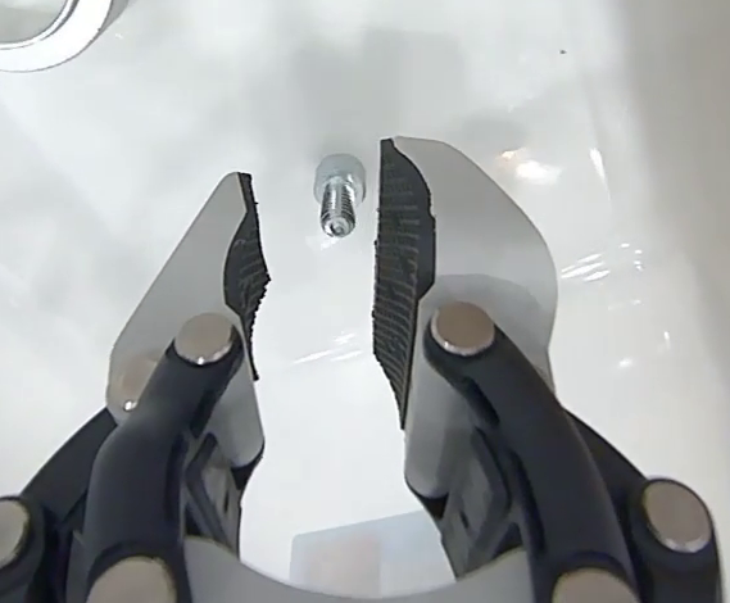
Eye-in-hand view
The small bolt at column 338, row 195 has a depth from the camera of 142 millimetres.
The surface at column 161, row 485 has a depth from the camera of 72 millimetres.
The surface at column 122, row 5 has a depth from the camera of 115 millimetres.
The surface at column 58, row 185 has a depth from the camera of 152 millimetres.
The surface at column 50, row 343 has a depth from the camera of 195 millimetres.
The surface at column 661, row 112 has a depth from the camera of 124 millimetres.
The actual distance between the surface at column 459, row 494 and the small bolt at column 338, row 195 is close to 76 millimetres.
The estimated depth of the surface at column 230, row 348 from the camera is 88 millimetres.
